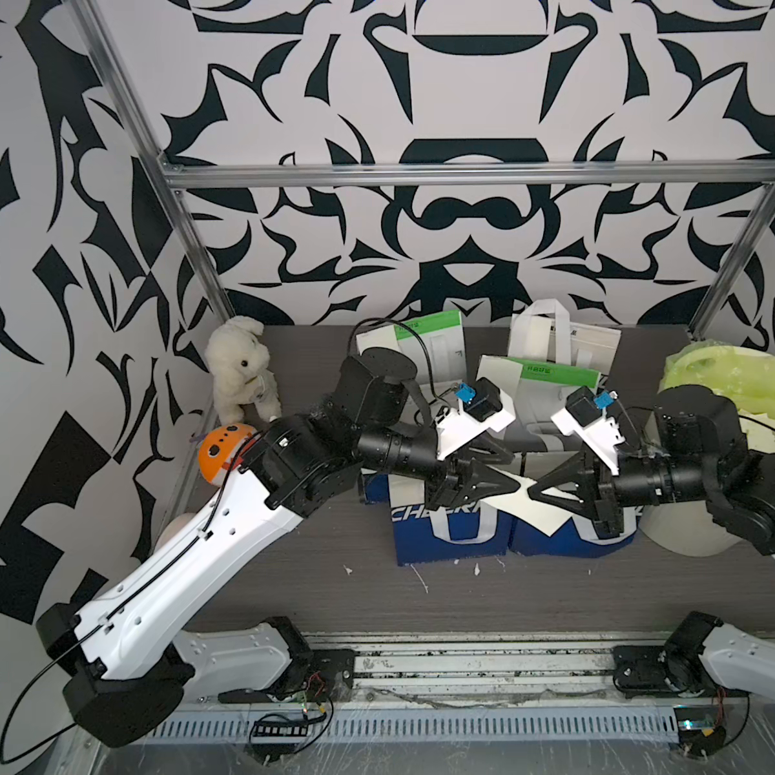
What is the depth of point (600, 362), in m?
0.90
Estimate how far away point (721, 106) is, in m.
0.89
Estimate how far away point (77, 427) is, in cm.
76.8
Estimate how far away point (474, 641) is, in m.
0.80
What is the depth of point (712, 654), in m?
0.62
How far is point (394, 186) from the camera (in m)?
1.01
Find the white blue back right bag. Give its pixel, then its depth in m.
(541, 330), 0.894 m
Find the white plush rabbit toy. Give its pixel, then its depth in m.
(239, 359), 0.929 m
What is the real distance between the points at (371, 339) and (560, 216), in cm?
51.0
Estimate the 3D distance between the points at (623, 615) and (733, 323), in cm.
72.6
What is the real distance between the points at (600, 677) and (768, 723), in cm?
23.5
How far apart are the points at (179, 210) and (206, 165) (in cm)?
11.8
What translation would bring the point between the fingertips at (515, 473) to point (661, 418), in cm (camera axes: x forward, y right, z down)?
-9.0, 13.0, -7.1
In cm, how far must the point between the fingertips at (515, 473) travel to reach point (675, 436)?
17.8
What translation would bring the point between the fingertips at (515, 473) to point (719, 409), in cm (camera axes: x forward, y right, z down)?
-12.0, 16.8, -8.2
